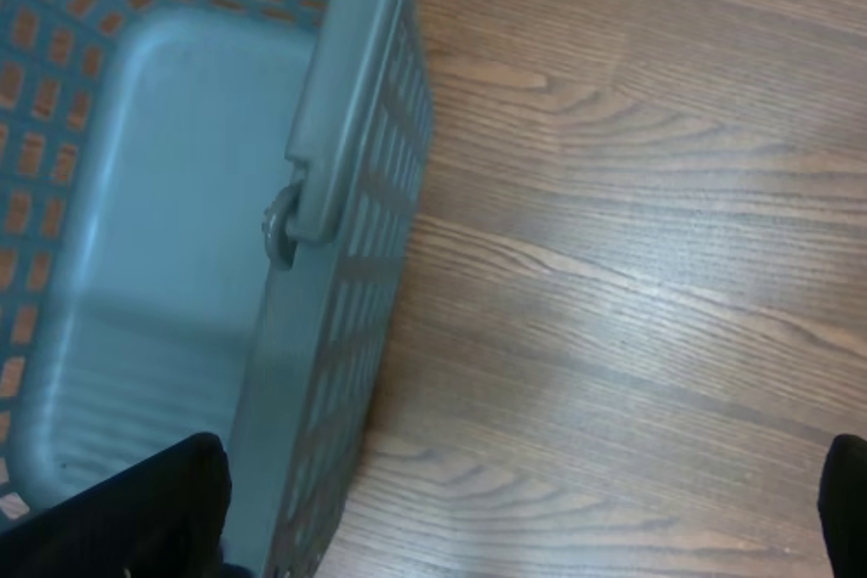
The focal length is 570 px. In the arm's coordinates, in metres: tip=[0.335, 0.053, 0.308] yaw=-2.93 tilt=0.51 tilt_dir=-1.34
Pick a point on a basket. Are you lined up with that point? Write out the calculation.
Basket: at (157, 325)
Where the gripper would land: (518, 334)
Gap right in the picture ≈ -0.265 m
Gap up in the picture ≈ 0.004 m
Picture right, in the arm's axes = (cos(yaw), sin(yaw)) = (cos(-2.93), sin(-2.93)) = (-0.978, -0.210)
Picture up, in the arm's axes = (-sin(yaw), cos(yaw)) = (0.210, -0.978)
Move = gap right * picture right + gap up * picture up = -0.265 * (-0.978, -0.210) + 0.004 * (0.210, -0.978) = (0.260, 0.052) m
Goal = tip + move = (0.335, 0.053) + (0.260, 0.052) = (0.595, 0.105) m
Length of the move = sqrt(0.260^2 + 0.052^2) = 0.265 m
Lined up (within 0.02 m)? 0.265 >= 0.02, so no
